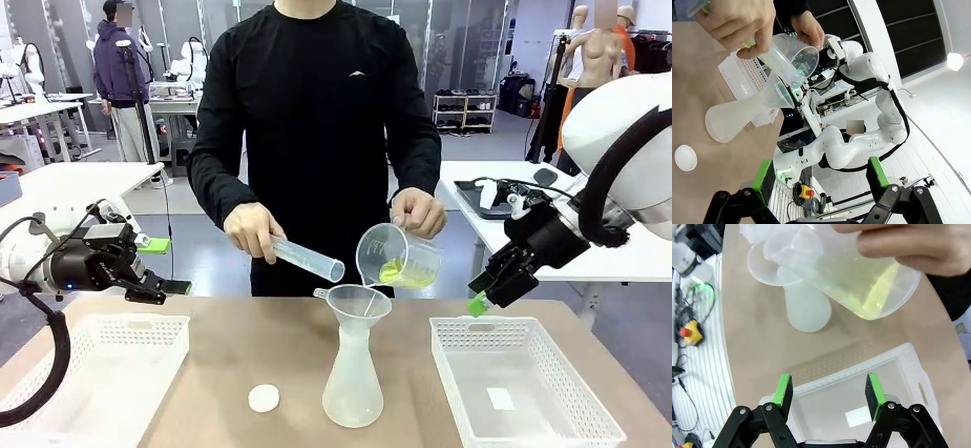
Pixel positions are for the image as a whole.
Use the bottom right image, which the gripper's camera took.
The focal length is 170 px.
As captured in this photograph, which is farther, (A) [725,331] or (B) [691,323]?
(B) [691,323]

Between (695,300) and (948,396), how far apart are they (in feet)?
3.339

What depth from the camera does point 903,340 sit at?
1.207 ft

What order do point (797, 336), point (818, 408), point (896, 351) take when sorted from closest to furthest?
1. point (896, 351)
2. point (818, 408)
3. point (797, 336)

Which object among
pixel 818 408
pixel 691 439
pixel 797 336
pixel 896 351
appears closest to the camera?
pixel 896 351

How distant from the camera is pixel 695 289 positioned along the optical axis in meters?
0.615

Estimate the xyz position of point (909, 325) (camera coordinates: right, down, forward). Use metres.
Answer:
(0.213, -0.032, 0.376)

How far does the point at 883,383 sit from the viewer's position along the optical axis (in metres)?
0.348

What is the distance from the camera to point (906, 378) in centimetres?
34.5

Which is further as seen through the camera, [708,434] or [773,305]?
[708,434]

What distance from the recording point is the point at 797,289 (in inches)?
10.29

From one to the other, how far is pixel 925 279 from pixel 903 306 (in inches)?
5.03

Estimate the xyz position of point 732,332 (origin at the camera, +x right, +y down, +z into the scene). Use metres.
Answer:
(-0.244, -0.014, 0.421)

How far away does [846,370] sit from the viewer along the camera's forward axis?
11.49 inches

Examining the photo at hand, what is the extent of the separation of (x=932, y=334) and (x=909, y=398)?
16.8 cm

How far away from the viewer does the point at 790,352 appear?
15.30 inches

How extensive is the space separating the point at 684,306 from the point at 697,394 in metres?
0.418

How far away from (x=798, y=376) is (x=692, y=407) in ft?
1.807

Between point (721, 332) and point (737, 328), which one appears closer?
point (737, 328)

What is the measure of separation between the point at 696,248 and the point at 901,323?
7.331 feet

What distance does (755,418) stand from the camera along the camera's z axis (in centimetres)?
9.4

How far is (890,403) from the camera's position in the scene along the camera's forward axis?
10.1cm

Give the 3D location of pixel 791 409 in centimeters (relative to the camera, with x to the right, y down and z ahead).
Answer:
(-6.9, 16.1, 35.5)
